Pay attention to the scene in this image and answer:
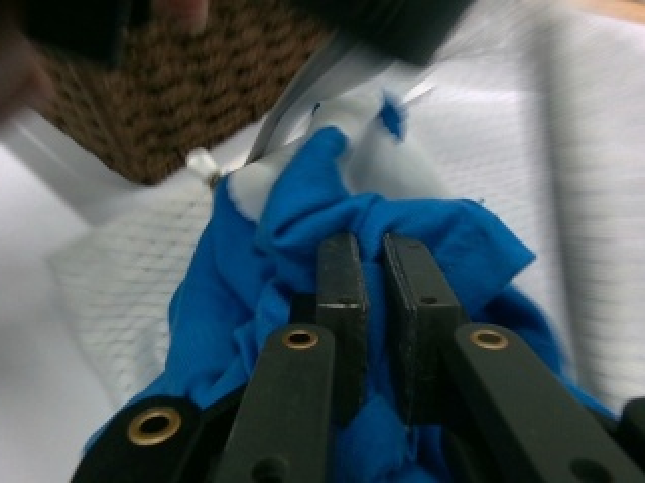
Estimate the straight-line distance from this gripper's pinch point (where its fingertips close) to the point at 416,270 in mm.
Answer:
27

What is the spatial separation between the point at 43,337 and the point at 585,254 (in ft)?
0.78

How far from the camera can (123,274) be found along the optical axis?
0.664ft

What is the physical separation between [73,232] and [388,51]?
0.20m

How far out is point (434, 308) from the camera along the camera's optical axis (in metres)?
0.07

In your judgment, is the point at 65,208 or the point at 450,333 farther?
the point at 65,208

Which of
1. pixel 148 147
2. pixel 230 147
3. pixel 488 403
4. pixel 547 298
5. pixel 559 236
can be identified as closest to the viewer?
pixel 488 403

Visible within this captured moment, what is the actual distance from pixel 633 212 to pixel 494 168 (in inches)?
2.69

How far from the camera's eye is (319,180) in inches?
4.67

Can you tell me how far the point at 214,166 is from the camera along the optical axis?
214mm

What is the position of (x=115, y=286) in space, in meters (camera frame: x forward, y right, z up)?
(0.198, -0.093, -0.020)

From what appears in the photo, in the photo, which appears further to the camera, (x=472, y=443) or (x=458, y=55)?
(x=458, y=55)

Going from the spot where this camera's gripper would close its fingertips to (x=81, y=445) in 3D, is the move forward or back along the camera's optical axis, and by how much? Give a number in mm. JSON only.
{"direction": "forward", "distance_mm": 42}

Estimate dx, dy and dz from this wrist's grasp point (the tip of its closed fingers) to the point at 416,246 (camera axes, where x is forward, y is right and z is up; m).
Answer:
(-0.015, 0.010, 0.005)

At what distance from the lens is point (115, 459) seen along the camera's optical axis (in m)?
0.05

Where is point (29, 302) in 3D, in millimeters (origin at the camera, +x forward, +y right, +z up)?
(196, -130, -27)

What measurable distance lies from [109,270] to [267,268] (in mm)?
124

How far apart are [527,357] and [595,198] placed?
18.8 centimetres

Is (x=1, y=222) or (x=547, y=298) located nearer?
(x=547, y=298)

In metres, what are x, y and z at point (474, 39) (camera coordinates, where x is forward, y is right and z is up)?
(0.329, 0.116, 0.154)

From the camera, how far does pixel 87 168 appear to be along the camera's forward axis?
0.26 metres

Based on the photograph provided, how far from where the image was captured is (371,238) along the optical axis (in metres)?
0.11

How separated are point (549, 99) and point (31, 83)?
10.78 inches

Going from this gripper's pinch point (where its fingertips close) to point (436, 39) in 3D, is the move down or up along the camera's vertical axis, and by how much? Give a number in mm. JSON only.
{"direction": "up", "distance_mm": 47}

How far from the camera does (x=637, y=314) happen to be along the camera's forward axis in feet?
0.57

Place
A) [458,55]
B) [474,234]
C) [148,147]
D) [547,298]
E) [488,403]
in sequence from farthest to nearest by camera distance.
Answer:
[458,55], [148,147], [547,298], [474,234], [488,403]

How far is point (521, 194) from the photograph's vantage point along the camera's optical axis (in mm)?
218
